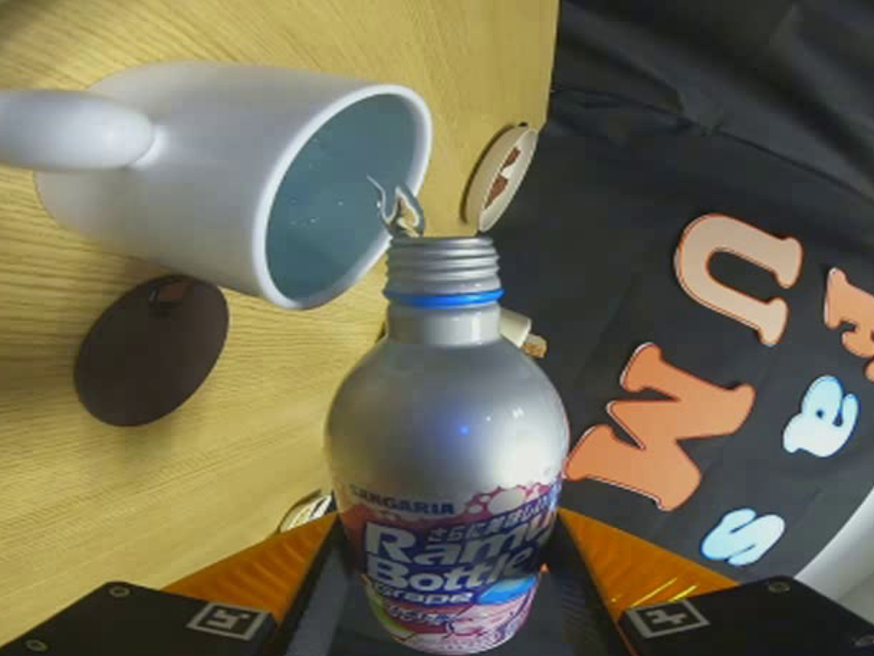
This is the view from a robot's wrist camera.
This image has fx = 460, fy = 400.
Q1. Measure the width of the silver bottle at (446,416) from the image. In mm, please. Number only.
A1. 60

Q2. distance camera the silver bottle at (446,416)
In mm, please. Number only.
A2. 100

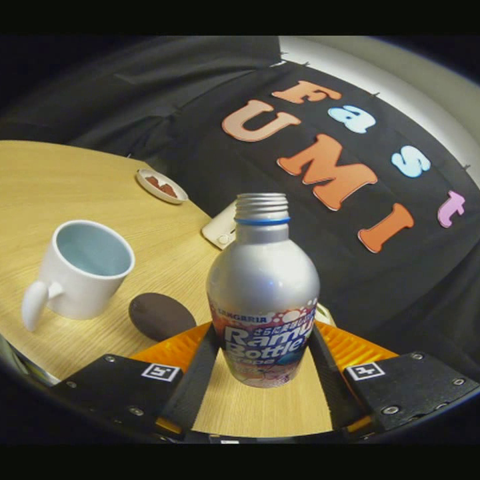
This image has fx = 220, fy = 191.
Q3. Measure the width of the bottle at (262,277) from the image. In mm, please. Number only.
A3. 63

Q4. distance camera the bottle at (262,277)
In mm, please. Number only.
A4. 104

